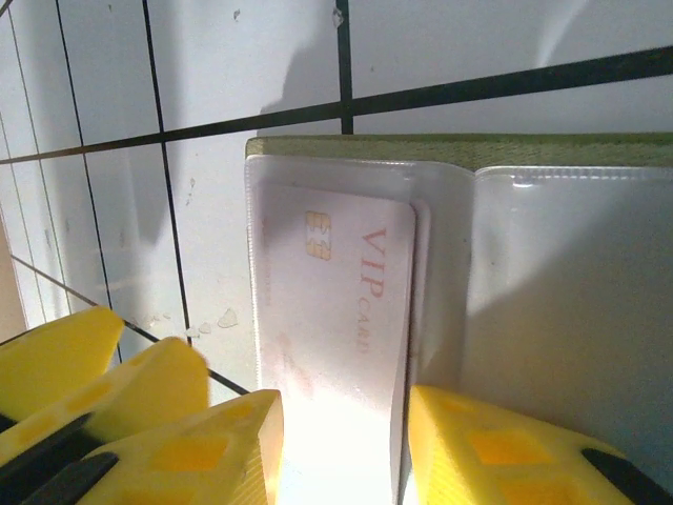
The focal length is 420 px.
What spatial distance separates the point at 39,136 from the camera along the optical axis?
0.956 ft

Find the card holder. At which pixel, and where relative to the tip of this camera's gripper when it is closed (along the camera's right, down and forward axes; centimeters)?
[358,148], offset (0.3, -6.0, 0.6)

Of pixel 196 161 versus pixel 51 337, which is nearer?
pixel 196 161

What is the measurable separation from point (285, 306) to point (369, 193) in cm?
4.7

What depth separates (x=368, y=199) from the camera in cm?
9.6

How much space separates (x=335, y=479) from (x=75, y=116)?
0.235m

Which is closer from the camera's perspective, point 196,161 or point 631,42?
point 631,42

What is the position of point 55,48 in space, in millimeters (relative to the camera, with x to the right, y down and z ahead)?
(-159, -118, 233)

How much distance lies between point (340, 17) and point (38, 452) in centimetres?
11.3

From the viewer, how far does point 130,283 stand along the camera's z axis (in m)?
0.224

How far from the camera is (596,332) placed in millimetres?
71

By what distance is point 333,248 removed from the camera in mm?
106

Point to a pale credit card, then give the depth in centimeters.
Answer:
[337,274], 10.7 centimeters

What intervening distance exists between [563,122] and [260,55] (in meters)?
0.085

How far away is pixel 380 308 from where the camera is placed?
0.099 m

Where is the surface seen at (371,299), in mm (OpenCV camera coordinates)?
(9, 10, 100)

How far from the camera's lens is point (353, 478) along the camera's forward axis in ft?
0.389

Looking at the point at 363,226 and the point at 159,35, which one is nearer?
the point at 363,226

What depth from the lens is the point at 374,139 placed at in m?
0.097
